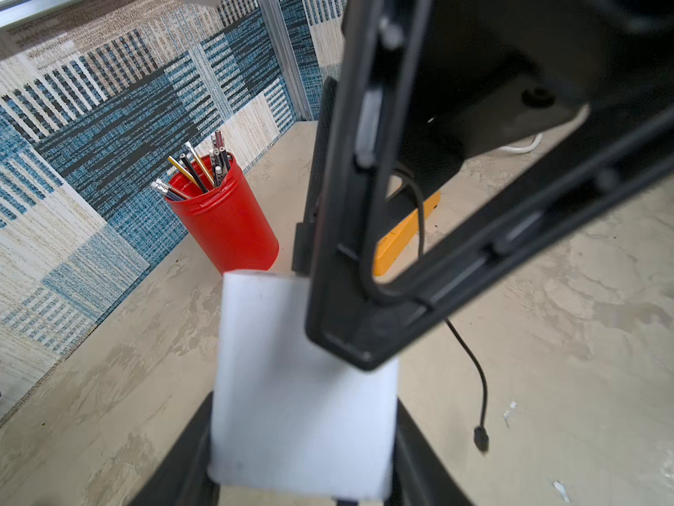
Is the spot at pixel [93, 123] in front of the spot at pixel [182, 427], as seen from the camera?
No

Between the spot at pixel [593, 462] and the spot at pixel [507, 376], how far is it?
65 mm

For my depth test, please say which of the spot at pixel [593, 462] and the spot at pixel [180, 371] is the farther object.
The spot at pixel [180, 371]

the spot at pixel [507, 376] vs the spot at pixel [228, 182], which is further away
The spot at pixel [228, 182]

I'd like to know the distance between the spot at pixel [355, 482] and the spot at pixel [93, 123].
591 mm

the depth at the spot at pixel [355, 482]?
67 mm

